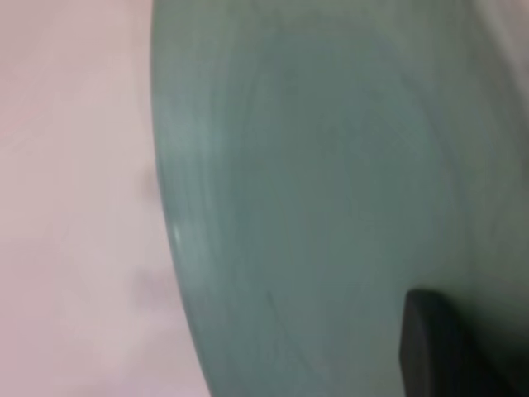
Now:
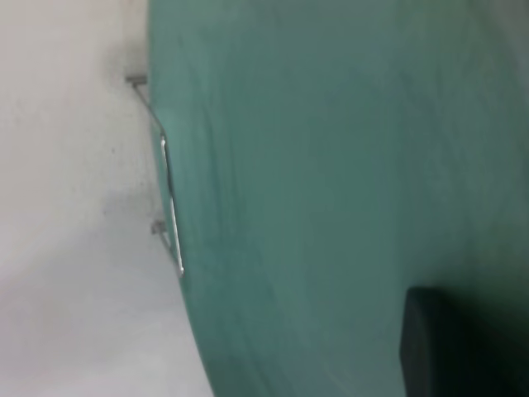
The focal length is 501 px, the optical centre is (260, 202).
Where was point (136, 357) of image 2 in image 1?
out of view
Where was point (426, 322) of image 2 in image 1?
on the gripper
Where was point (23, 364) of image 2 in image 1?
out of view
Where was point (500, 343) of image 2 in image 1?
on the gripper
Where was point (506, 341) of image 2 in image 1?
on the gripper
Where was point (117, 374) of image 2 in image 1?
out of view
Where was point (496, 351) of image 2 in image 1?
on the gripper
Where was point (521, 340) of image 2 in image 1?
on the gripper
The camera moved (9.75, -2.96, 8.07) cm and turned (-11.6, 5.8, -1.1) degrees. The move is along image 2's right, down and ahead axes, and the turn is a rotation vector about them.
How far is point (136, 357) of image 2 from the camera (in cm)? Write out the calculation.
Match in image 1: out of view, so can't triangulate
Depth by eye ≈ 32.7 cm
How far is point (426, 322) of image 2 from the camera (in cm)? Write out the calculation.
Match in image 1: it moves with the camera, so can't triangulate
Depth by eye ≈ 10.7 cm
